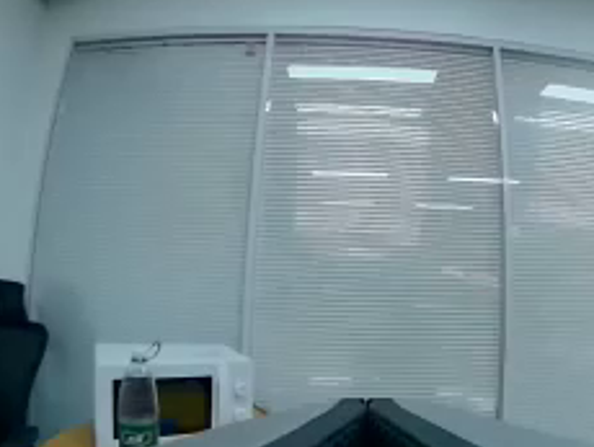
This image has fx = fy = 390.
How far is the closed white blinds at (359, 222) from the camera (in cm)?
168.9
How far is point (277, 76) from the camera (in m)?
1.727
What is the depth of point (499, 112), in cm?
174.5
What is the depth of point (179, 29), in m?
1.712
